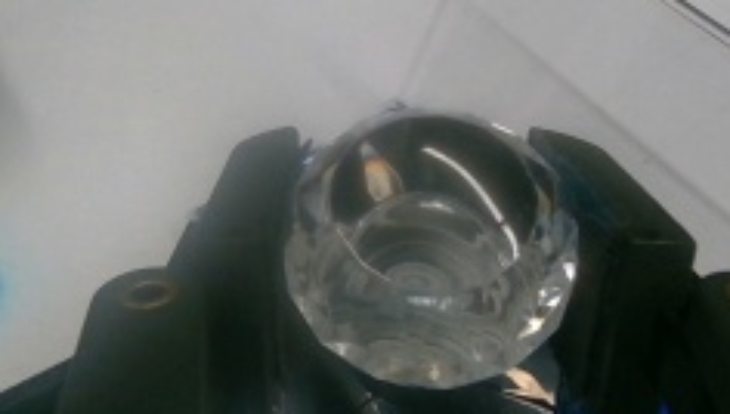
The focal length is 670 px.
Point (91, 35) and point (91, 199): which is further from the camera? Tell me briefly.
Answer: Probably point (91, 35).
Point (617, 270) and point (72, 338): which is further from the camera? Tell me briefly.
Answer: Probably point (72, 338).
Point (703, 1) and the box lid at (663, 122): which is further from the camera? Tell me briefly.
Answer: Probably point (703, 1).
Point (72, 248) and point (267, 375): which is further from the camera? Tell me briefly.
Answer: Probably point (72, 248).
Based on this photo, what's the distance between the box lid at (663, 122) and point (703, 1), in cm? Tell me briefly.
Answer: They're about 12.8 centimeters apart.
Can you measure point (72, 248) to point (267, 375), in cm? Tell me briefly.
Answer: 17.0 centimeters or so.
